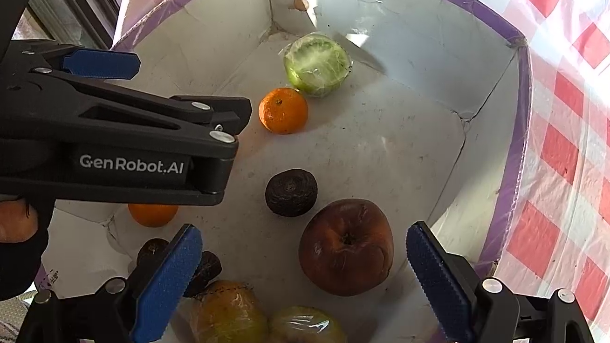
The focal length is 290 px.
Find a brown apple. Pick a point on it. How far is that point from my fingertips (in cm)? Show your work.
Where the fingertips would meet: pixel (307, 231), depth ≈ 12.9 cm
Brown apple: pixel (344, 246), depth ≈ 16.2 cm
Forward = object depth - fingertip depth = 16.2 - 12.9 = 3.3 cm
Right of the fingertips ≈ 2.2 cm
Down from the fingertips ≈ 1.9 cm
Distance = √(forward² + right² + down²) = √(3.3² + 2.2² + 1.9²) = 4.4 cm
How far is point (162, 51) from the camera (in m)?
0.21
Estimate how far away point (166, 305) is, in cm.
7.5
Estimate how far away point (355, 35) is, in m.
0.26
